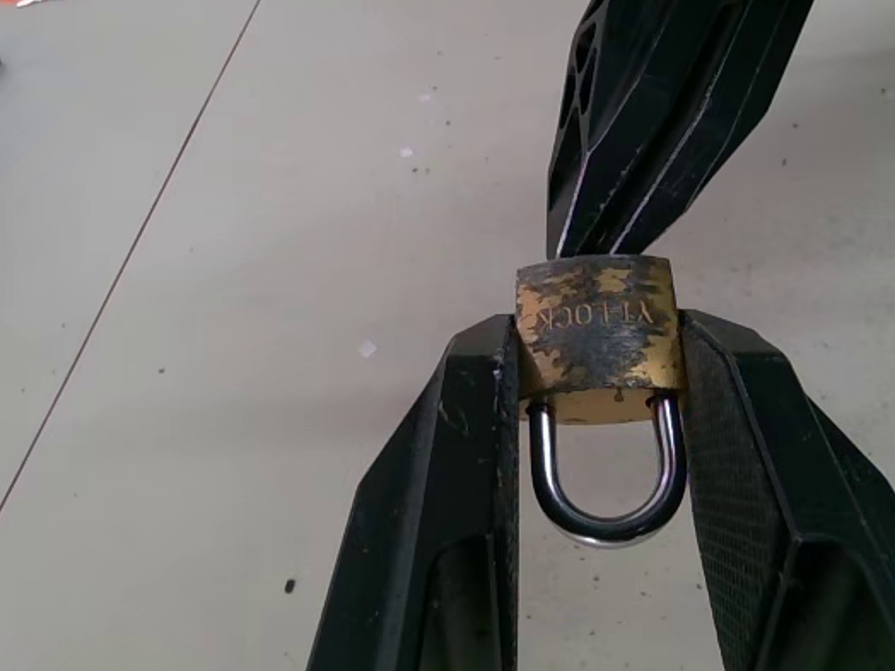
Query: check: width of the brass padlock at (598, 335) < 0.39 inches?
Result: nope
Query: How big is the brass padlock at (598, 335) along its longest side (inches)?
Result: 1.5
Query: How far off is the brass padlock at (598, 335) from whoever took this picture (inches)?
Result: 3.6
